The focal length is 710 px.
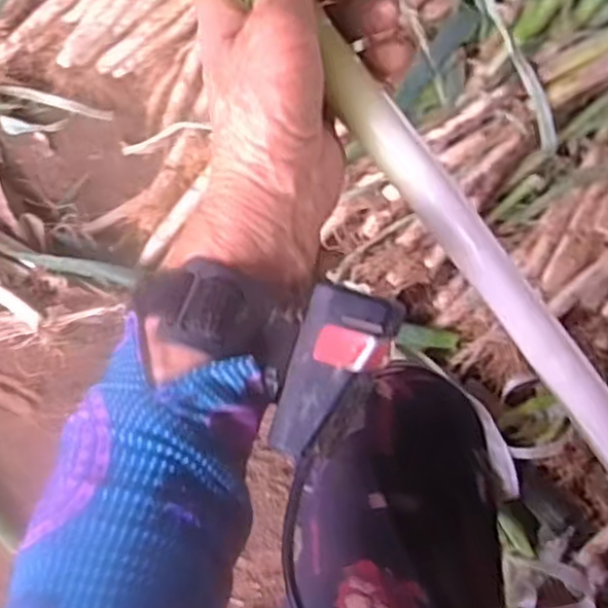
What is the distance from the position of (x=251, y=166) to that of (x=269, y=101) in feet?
0.081

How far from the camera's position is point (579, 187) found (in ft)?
3.106

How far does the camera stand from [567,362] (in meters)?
0.363

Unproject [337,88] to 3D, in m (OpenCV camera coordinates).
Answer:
(0.010, -0.096, 0.346)

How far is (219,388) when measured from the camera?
0.266 meters

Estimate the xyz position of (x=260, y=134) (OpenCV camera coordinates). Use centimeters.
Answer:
(-2.0, -6.4, 28.4)

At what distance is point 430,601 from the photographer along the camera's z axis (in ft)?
1.302

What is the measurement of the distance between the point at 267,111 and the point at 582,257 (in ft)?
2.273

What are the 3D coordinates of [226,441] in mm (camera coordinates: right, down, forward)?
(-32, 55, 270)

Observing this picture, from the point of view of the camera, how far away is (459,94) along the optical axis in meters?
1.011

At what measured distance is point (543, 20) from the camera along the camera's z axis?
3.222ft

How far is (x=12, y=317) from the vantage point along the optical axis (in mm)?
826

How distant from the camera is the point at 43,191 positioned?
3.109 ft

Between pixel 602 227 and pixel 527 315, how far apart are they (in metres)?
0.590

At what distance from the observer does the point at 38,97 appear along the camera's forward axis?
3.335 feet
